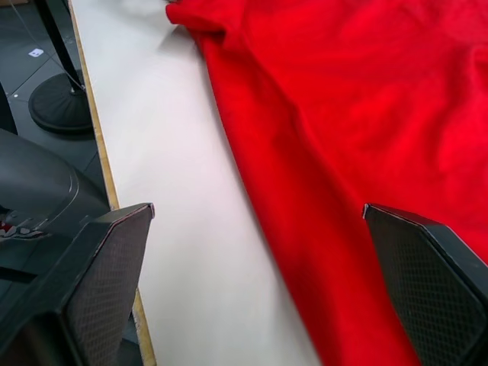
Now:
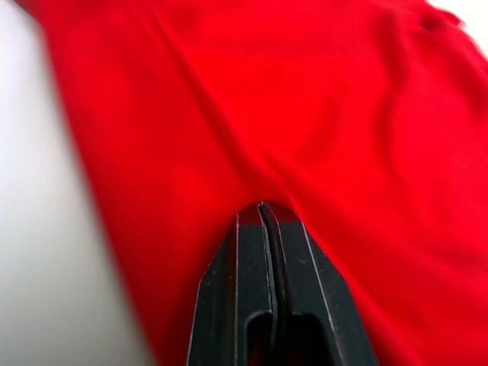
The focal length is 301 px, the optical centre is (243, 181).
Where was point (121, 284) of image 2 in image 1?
[250, 195]
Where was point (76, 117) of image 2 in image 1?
[230, 109]
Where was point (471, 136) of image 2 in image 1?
out of view
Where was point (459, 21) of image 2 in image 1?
out of view
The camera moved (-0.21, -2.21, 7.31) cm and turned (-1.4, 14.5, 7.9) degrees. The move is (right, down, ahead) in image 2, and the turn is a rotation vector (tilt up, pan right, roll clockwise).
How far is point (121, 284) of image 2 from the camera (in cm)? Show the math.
Match in image 1: (250, 195)
Lens distortion: small
Without the rotation = (250, 195) rotated by (1.4, -14.5, -7.9) degrees = (174, 192)
Shift in y = 192 − 284 = -92 px
Pixels from centre = 192 − 181 = 11 px
Depth = (focal length × move down − pixels from centre × move ahead) / shift = (301 × (-2.21) − 11 × 7.31) / (-92) = (-665.21 − 80.41) / (-92) = -745.62 / (-92) = 8.1 cm
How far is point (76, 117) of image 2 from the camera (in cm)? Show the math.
Match in image 1: (230, 109)
Lens distortion: small
Without the rotation = (230, 109) rotated by (1.4, -14.5, -7.9) degrees = (140, 105)
Shift in x = 140 − 76 = 64 px
Pixels from centre = 140 − 243 = -103 px
Depth = (focal length × move right − pixels from centre × move ahead) / shift = (301 × (-0.21) − (-103) × 7.31) / 64 = (-63.21 − (-752.93)) / 64 = 689.72 / 64 = 10.8 cm
